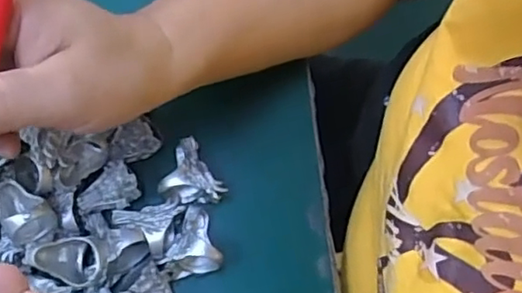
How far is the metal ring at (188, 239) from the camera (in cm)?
32.0
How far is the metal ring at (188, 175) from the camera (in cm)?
33.0
